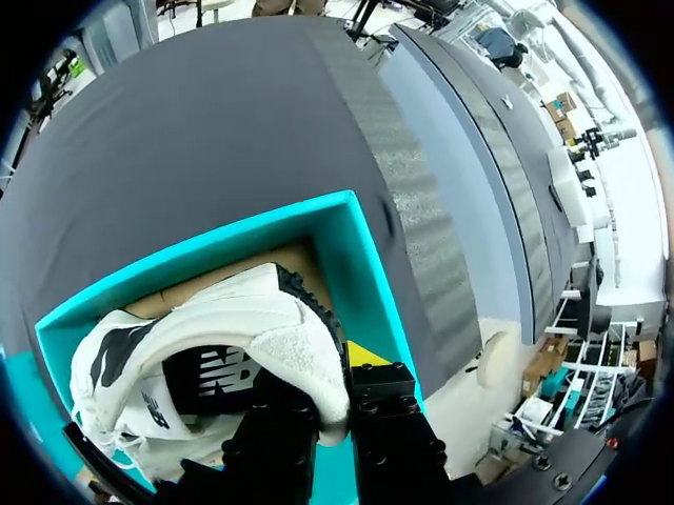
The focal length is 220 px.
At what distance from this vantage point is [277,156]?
28.1 centimetres

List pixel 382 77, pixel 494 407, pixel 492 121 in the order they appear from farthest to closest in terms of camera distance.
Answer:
pixel 494 407, pixel 382 77, pixel 492 121

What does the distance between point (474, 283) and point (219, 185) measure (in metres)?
0.814

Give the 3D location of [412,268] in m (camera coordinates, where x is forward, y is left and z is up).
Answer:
(0.325, -0.118, -0.017)

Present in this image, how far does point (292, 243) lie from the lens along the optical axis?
271 millimetres

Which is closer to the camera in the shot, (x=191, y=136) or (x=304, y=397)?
(x=304, y=397)

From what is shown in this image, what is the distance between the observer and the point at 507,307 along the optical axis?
1.886 ft

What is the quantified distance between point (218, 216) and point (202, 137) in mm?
134

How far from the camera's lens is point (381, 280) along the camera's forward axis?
153mm

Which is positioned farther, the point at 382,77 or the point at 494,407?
the point at 494,407

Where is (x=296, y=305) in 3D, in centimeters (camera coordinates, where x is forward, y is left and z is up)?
(9.4, 1.7, -2.1)

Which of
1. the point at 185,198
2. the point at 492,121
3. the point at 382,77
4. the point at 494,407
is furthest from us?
the point at 494,407

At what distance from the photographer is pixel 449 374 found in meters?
0.333

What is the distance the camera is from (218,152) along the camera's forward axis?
0.256m

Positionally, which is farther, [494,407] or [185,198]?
[494,407]

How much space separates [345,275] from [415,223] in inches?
7.49

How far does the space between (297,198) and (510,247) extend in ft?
2.042

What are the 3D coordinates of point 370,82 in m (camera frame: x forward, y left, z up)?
(0.353, -0.073, 0.365)

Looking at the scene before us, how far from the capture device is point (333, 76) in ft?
1.073

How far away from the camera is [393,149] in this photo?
1.120 feet

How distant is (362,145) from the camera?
323mm

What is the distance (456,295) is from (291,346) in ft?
1.185
